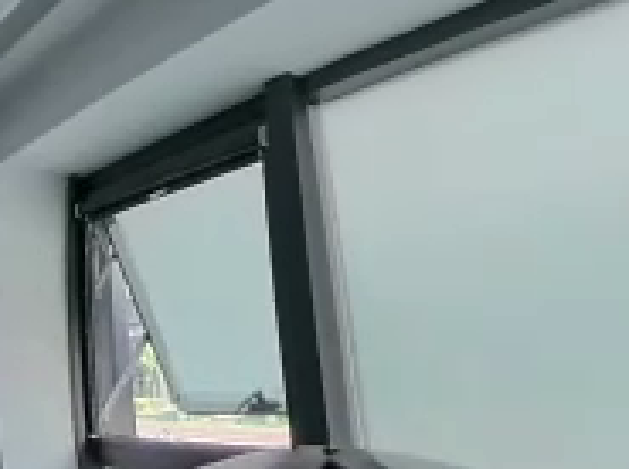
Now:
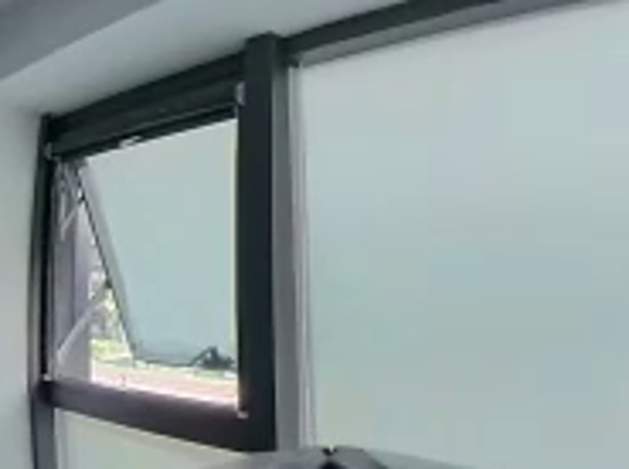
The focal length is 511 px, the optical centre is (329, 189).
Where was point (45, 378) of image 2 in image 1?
[92, 437]
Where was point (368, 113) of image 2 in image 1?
[393, 144]
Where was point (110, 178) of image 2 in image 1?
[141, 232]
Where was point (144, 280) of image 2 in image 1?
[183, 331]
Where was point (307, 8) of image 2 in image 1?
[321, 45]
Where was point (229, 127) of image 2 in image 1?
[255, 170]
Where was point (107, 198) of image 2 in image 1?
[139, 253]
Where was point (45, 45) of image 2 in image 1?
[67, 108]
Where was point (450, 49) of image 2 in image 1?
[466, 70]
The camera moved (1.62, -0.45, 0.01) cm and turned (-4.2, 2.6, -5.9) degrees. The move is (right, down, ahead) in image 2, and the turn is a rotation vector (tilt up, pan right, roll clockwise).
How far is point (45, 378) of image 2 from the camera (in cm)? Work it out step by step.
Same point in image 1: (92, 437)
Lens distortion: too large to triangulate
Estimated depth: about 141.5 cm
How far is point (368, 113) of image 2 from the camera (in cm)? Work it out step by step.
Same point in image 1: (393, 144)
Lens distortion: small
With the camera's turn undone = (393, 144) rotated by (4.2, -2.6, 5.9) degrees = (376, 112)
Shift in x = 376 - 368 = 8 px, too small to triangulate
Estimated depth: about 108.9 cm
